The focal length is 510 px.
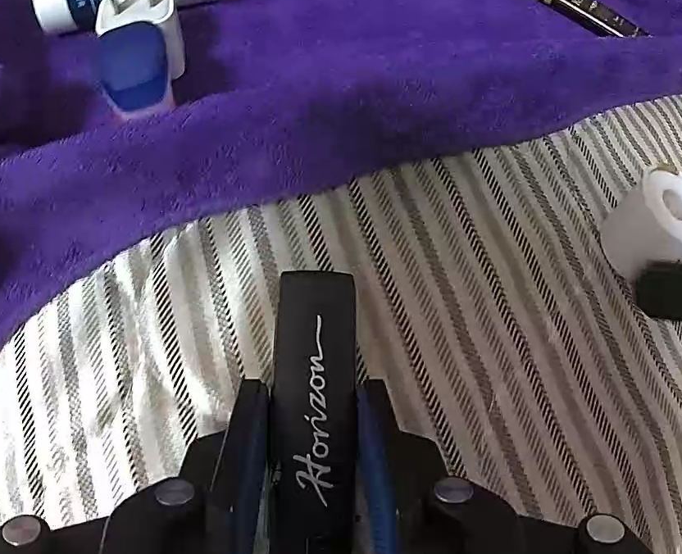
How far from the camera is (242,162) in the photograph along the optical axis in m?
0.134

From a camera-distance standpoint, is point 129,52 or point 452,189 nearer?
point 129,52

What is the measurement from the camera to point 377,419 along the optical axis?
10.3 cm

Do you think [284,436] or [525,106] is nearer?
[284,436]

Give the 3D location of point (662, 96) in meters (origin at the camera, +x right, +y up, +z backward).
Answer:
(0.156, 0.085, -0.194)

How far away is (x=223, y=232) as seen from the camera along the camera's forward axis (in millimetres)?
148

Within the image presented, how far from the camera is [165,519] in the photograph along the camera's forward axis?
6.9cm

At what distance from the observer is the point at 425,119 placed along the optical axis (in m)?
0.146

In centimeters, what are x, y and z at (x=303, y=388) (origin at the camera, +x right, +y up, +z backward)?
(-0.9, -2.7, -11.8)

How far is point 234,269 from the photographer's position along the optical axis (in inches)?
5.62

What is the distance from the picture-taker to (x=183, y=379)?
128 mm

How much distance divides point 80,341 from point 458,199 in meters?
0.124

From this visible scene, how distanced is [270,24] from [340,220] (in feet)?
0.307

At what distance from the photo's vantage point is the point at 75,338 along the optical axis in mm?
129

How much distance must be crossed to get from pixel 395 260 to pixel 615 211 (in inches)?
3.11

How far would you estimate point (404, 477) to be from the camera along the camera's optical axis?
85 millimetres

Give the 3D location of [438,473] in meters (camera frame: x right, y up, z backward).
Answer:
(0.018, -0.036, -0.087)

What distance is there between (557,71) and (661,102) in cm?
9.5

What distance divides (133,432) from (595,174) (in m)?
0.179

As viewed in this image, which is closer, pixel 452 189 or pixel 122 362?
pixel 122 362

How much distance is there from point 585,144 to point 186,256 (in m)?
0.153
